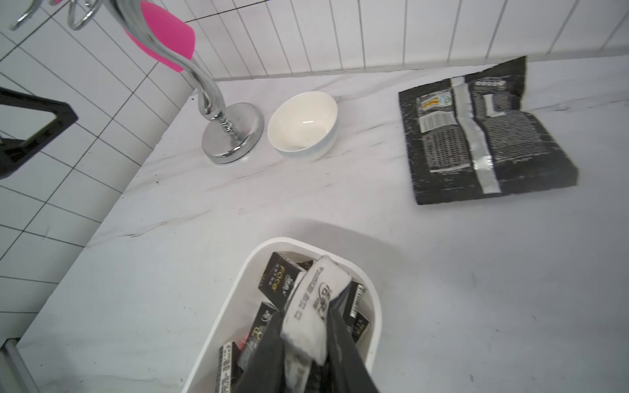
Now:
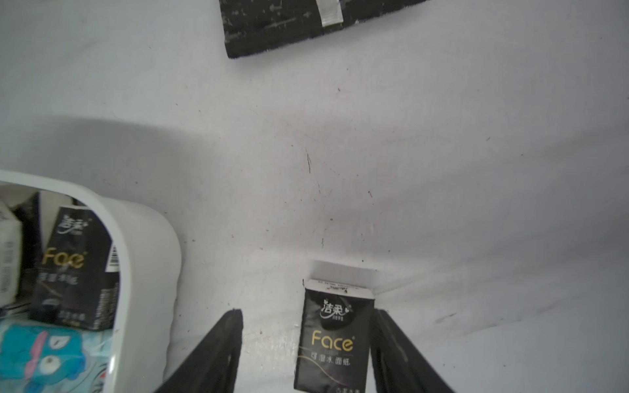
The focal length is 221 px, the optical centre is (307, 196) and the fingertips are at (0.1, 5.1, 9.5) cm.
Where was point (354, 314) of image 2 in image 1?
out of view
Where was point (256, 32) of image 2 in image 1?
[436, 192]
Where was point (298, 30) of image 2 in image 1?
[465, 194]
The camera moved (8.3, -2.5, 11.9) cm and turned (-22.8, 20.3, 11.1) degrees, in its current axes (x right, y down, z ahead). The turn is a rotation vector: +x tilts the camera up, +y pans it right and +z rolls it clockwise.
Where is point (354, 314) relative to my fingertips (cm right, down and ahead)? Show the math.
In image 1: out of view, so can't triangulate
Estimated depth ≈ 14.0 cm
Right of the camera ≈ 3.0 cm
Down from the camera ≈ 7.0 cm
Offset = (right, down, depth) − fingertips = (3.0, 7.0, 14.0) − (0.1, 5.1, 9.5) = (2.9, 1.9, 4.5) cm
Between the fingers? no
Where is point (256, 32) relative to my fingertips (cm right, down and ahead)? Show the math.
In image 1: (436, 192)
Lens distortion: small
Corrected for the turn = (436, 192) rotated by (22.8, -20.3, -11.1) degrees = (342, 87)
Disparity in x = 342 − 256 = 86 px
Pixels from centre = 342 − 307 = 35 px
Depth = (focal length × move right − pixels from centre × move ahead) ÷ disparity = (221 × 8.3 − 35 × 11.9) ÷ 86 = (1834.3 − 416.5) ÷ 86 = 1417.8 ÷ 86 = 16.5 cm
Right of the camera ≈ -3.8 cm
Down from the camera ≈ -11.5 cm
Offset = (right, down, depth) − fingertips = (-3.8, -11.5, 16.5) − (0.1, 5.1, 9.5) = (-3.9, -16.6, 7.0) cm
Between the fingers? no
